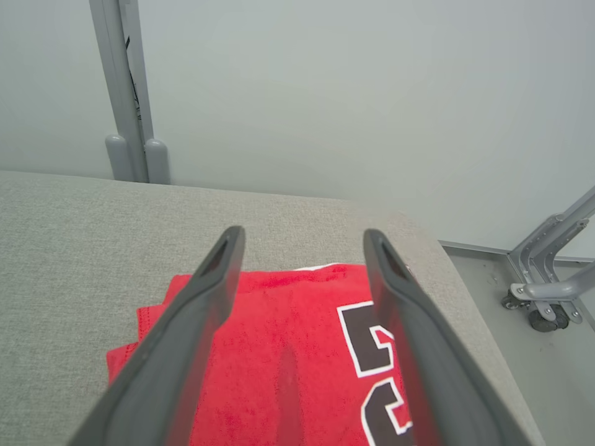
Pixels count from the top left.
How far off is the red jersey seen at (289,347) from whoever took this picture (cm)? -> 18.4
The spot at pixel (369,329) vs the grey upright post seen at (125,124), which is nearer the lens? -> spot at pixel (369,329)
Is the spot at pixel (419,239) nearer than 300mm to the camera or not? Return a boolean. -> False
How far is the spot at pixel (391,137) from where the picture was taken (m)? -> 0.602
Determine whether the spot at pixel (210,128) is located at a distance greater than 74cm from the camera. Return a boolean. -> False
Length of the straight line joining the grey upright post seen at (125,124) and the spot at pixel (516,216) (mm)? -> 936
